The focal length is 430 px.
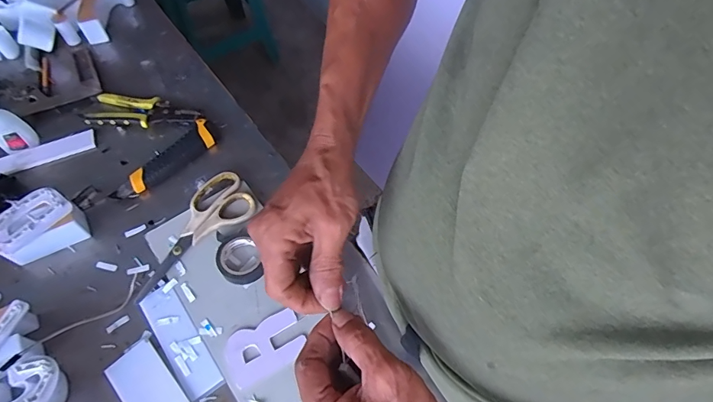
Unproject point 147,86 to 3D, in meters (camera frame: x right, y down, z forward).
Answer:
(-0.315, -0.172, 0.650)

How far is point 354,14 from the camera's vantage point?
366 mm

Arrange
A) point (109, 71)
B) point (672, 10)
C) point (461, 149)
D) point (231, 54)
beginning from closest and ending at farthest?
1. point (672, 10)
2. point (461, 149)
3. point (109, 71)
4. point (231, 54)

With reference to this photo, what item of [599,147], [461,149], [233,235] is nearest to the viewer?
[599,147]

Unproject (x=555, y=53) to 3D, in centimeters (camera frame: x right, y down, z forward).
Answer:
(8.8, -6.5, 19.1)

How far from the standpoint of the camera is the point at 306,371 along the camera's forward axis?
0.290 m

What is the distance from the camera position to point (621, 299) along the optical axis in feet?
0.786

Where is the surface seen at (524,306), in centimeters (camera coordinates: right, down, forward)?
(9.9, 6.2, 25.2)

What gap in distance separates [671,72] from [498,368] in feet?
0.646

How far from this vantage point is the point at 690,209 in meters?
0.174

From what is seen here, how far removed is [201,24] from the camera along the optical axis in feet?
6.054

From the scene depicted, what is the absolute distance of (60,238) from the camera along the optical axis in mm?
511

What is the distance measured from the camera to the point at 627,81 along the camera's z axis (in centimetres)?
17.5

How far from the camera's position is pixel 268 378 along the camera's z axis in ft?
1.476

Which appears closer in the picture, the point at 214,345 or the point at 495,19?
the point at 495,19

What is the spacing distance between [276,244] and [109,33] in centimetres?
64.2

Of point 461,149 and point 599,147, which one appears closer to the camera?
point 599,147

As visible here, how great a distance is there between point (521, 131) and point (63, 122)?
0.647m

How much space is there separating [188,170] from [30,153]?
0.710 ft

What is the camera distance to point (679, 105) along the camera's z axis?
0.160 metres

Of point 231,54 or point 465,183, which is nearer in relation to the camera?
point 465,183

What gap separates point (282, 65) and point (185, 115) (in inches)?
44.57

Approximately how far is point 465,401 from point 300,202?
228mm
